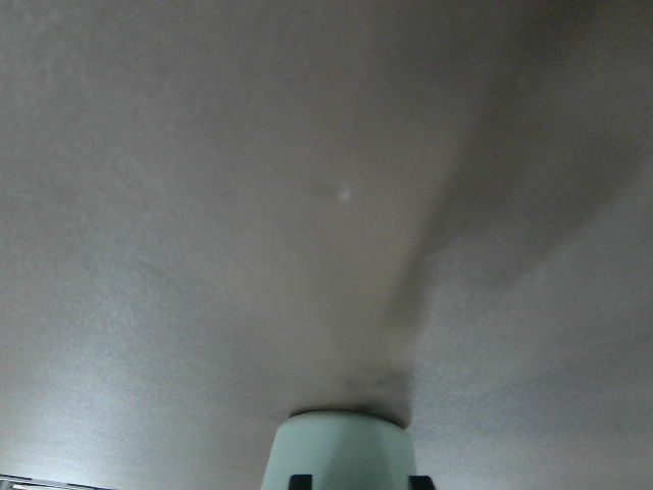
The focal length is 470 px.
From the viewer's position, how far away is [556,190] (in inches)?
2.76

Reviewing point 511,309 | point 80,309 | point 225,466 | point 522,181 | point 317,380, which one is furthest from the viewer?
point 225,466

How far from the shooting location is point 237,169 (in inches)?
2.89

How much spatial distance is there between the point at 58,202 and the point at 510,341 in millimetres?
103

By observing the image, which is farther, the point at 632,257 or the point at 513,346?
the point at 513,346

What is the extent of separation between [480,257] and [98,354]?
0.417 feet

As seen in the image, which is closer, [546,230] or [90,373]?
[546,230]

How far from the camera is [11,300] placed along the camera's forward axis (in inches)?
4.91

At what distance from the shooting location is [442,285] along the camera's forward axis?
0.097m

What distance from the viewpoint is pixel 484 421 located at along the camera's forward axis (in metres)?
0.177

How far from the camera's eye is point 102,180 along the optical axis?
7.9cm

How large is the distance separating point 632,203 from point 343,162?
4.4 cm

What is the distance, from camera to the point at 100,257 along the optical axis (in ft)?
0.330

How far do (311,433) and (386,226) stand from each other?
0.353ft

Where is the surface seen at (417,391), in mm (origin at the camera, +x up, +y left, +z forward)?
(-47, -30, 154)

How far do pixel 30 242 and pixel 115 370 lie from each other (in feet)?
0.271

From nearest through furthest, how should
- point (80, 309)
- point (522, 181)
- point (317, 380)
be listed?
point (522, 181)
point (80, 309)
point (317, 380)

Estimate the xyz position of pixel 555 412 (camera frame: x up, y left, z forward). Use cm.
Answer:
(-5.6, -7.7, 16.0)

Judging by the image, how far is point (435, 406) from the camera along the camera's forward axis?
167 mm

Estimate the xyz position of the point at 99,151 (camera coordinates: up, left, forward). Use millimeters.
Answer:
(15, 35, 73)

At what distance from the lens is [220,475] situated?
37.9 cm

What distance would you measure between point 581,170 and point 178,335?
0.108 meters

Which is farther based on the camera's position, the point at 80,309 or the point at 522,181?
the point at 80,309
